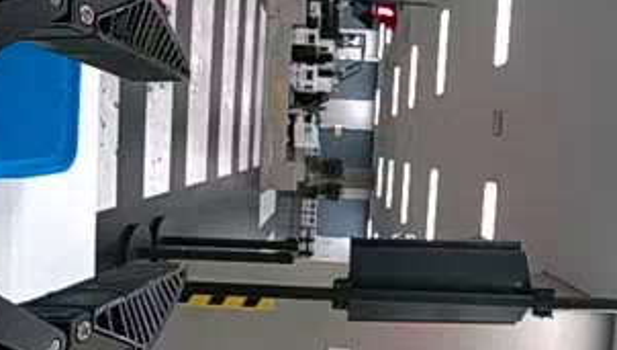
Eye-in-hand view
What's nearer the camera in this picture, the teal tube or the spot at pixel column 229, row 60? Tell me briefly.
No teal tube in view, so I can't say.
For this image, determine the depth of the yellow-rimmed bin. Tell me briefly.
This photo doesn't show any yellow-rimmed bin.
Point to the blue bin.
column 27, row 117
